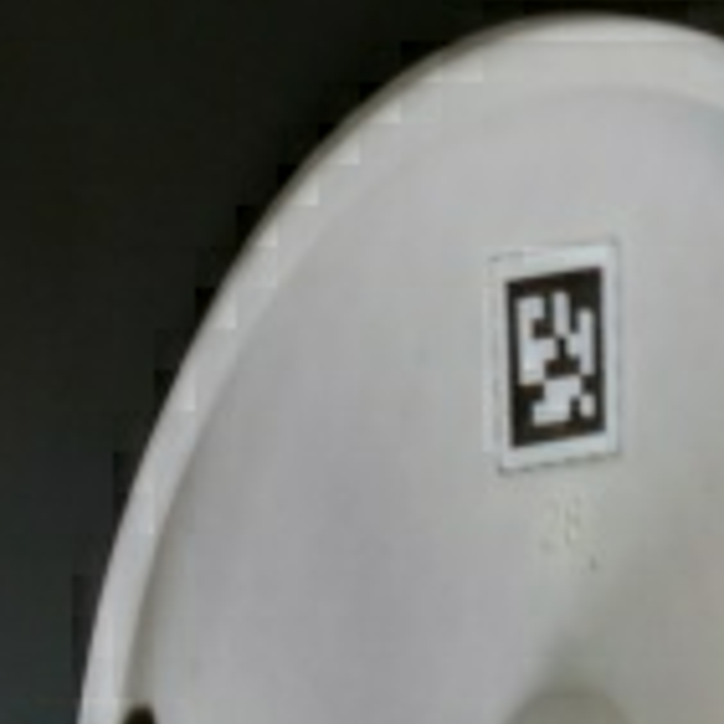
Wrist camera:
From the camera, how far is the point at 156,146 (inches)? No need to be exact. 6 in.
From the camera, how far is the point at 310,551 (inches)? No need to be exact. 6 in.
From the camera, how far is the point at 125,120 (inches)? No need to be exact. 6 in.
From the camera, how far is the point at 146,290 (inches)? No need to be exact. 6 in.
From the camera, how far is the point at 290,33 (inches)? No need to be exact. 6 in.
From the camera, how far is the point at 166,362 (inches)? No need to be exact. 6 in.
